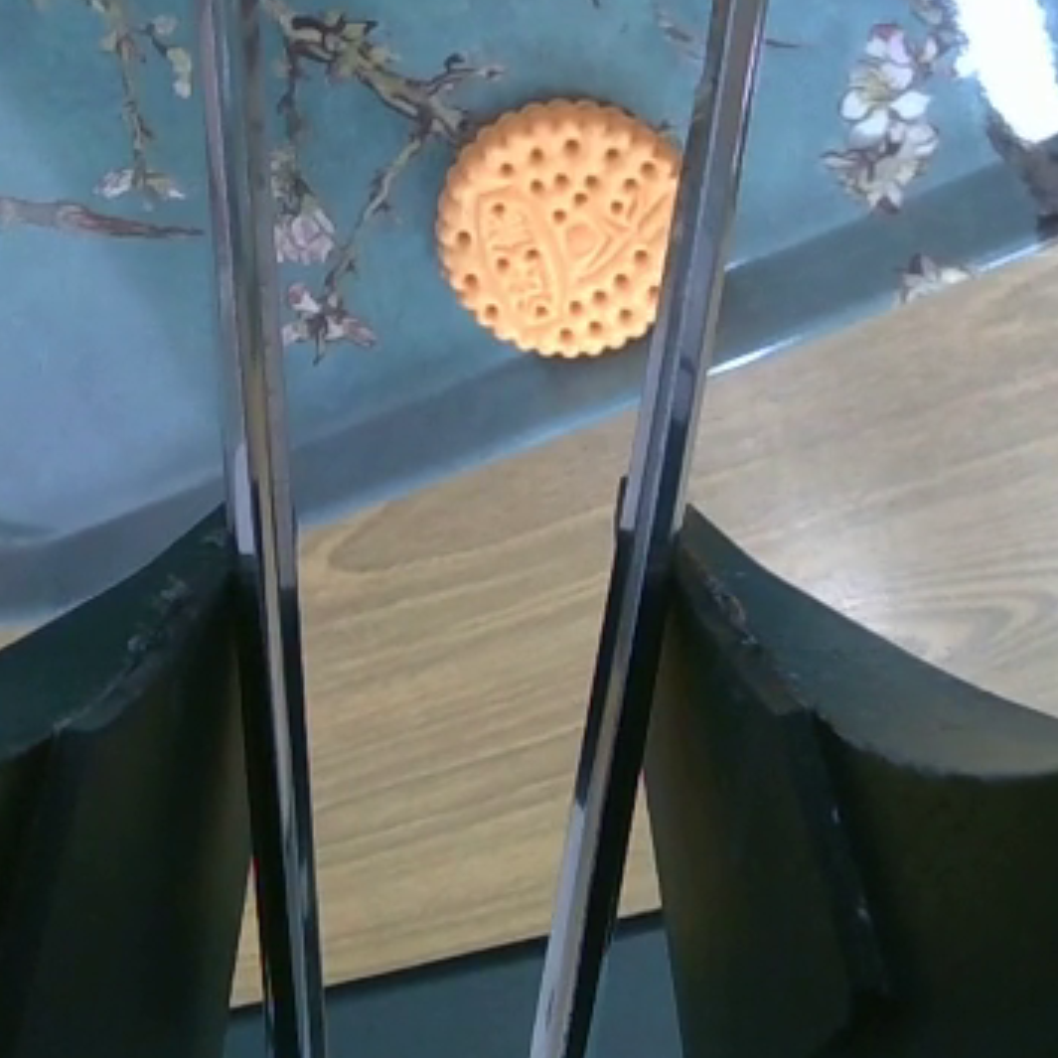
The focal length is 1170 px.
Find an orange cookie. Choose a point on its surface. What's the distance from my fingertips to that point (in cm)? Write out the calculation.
Where the fingertips would meet: at (451, 505), depth ≈ 14.9 cm
Orange cookie: at (558, 201), depth ≈ 20.6 cm
Forward = object depth − fingertip depth = 20.6 − 14.9 = 5.7 cm
Right of the fingertips ≈ 1.8 cm
Down from the fingertips ≈ -4.7 cm
Distance = √(forward² + right² + down²) = √(5.7² + 1.8² + (-4.7)²) = 7.6 cm
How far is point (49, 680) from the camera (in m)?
0.085
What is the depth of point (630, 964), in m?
0.331
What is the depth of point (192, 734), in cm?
9.8
